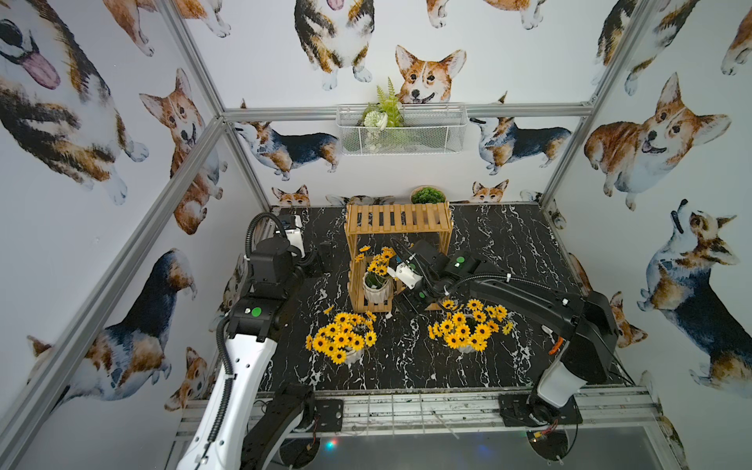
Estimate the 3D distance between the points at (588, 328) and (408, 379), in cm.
52.3
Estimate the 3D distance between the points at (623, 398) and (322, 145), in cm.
118.7
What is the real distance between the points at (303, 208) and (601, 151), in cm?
111.4
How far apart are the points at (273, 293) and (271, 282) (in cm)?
2.2
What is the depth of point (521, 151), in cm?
109.6
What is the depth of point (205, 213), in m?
0.857
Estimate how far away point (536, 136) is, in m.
1.045
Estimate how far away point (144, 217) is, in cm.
64.1
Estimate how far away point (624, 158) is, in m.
0.862
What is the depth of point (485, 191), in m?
1.241
